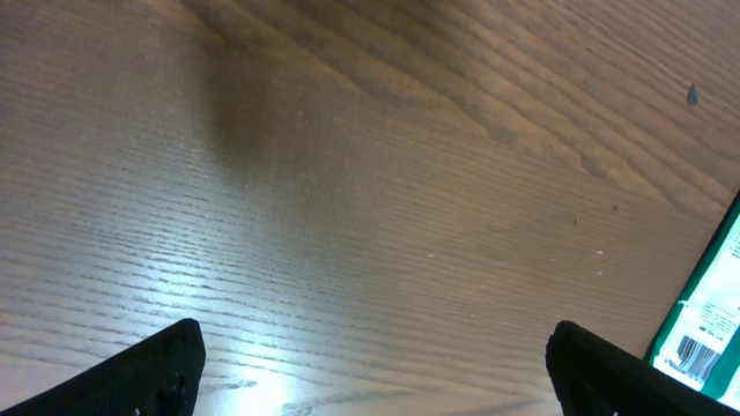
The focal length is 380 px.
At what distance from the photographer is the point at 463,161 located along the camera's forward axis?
23.9 cm

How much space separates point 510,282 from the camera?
0.883ft

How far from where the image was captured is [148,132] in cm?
18.4

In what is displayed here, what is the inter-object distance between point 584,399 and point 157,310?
0.202m

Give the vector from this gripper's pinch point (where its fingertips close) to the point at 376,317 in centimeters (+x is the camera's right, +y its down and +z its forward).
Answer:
(0.3, 3.6, 14.7)

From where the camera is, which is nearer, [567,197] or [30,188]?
[30,188]

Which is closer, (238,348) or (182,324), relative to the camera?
(182,324)

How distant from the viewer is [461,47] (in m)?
0.223

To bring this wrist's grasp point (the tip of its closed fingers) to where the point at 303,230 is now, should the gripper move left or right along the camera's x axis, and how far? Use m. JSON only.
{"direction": "left", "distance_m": 0.039}

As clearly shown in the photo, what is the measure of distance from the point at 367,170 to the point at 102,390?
6.81 inches

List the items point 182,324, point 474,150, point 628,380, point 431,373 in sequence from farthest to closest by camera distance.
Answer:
point 431,373 → point 474,150 → point 182,324 → point 628,380

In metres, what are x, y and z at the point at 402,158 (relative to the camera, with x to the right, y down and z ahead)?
(0.018, -0.030, 0.226)

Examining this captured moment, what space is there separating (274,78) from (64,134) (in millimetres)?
101

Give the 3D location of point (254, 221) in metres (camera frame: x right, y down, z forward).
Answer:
(-0.065, 0.007, 0.207)

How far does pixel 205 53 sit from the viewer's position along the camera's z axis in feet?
0.605

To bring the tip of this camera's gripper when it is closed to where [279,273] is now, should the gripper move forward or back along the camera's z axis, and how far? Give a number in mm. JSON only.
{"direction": "forward", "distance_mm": 122}

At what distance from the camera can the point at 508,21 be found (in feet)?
0.751

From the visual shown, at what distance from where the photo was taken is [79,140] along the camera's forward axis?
176mm

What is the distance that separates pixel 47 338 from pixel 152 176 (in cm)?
9.7

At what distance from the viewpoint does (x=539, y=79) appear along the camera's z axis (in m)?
0.243

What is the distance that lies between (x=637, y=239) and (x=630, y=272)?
27 millimetres

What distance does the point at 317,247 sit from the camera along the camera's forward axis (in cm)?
22.1

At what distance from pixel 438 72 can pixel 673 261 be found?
0.884 ft

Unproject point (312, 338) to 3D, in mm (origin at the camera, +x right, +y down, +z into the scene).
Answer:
(-37, 80, 231)

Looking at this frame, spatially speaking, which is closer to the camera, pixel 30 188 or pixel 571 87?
pixel 30 188

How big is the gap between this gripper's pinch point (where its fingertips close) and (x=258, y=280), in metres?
0.136

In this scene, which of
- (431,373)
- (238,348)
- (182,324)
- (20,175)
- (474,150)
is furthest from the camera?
(431,373)
